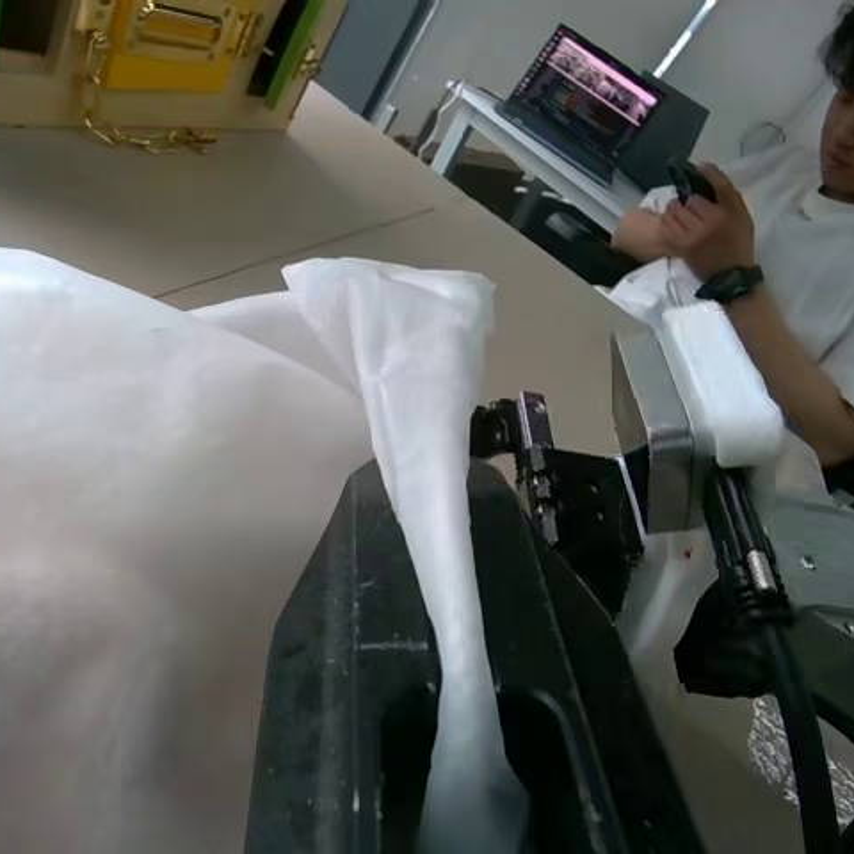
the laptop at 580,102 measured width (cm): 23.1
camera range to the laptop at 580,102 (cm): 128.3
